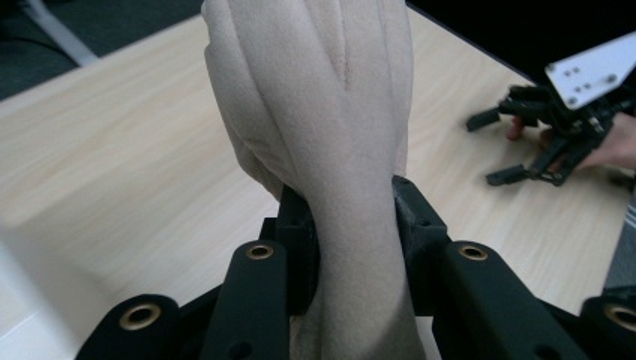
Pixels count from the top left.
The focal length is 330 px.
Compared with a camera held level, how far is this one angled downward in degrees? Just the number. 59
